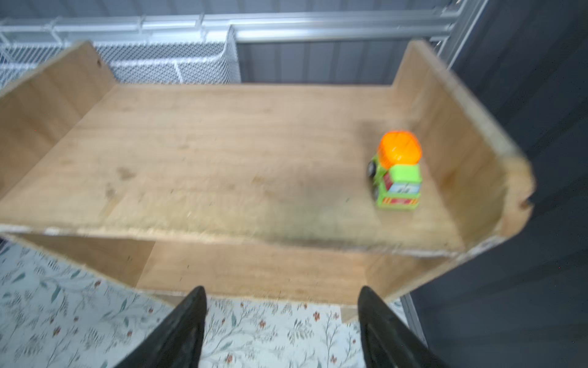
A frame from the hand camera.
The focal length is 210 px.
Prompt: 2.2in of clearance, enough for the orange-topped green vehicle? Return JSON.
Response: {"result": true}

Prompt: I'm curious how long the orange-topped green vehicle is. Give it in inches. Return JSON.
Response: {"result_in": 2}

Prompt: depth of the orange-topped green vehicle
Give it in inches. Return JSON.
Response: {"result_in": 6}

